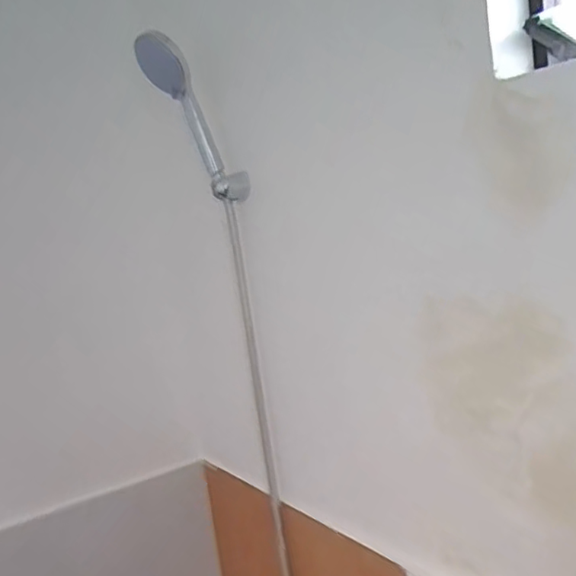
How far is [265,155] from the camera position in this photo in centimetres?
109.9

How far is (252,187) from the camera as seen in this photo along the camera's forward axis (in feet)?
3.269

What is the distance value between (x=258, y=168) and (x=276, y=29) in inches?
16.48

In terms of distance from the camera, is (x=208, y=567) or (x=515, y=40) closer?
(x=515, y=40)

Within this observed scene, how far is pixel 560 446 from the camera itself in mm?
572

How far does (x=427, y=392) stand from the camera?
0.731 m

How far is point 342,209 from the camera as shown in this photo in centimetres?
104.5

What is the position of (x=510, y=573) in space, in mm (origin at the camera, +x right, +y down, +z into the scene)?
(237, 304, 638)

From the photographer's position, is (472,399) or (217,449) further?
(217,449)

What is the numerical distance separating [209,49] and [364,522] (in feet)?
3.012

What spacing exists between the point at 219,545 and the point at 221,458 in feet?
0.756

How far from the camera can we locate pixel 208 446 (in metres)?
1.372

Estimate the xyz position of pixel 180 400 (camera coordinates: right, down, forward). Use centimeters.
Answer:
(-23.6, 24.7, 131.7)

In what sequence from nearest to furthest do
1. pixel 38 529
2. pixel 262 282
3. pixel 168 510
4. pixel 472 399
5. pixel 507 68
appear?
pixel 507 68
pixel 472 399
pixel 262 282
pixel 38 529
pixel 168 510

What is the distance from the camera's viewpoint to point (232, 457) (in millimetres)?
1408

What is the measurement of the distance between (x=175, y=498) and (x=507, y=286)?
1.026 m

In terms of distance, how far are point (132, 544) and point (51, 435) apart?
380 millimetres

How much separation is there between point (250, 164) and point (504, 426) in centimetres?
63.3

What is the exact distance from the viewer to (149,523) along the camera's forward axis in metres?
1.339

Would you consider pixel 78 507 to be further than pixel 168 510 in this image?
No

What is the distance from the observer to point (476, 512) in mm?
675

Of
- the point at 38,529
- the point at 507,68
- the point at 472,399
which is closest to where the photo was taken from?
the point at 507,68

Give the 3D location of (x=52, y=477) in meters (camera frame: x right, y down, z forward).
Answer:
(-0.452, 0.364, 1.151)
